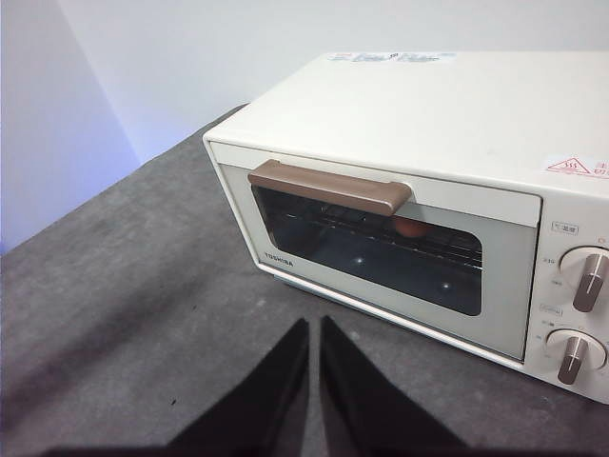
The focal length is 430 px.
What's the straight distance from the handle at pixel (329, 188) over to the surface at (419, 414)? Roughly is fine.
Around 10 inches.
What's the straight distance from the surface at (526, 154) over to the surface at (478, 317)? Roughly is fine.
Around 5 inches.
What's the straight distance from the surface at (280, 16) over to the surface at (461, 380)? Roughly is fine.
Around 29 inches.
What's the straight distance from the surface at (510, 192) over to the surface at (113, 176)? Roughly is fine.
Around 53 inches.
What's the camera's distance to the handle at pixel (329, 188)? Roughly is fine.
Approximately 12 inches.
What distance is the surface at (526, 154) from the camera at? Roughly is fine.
Roughly 11 inches.
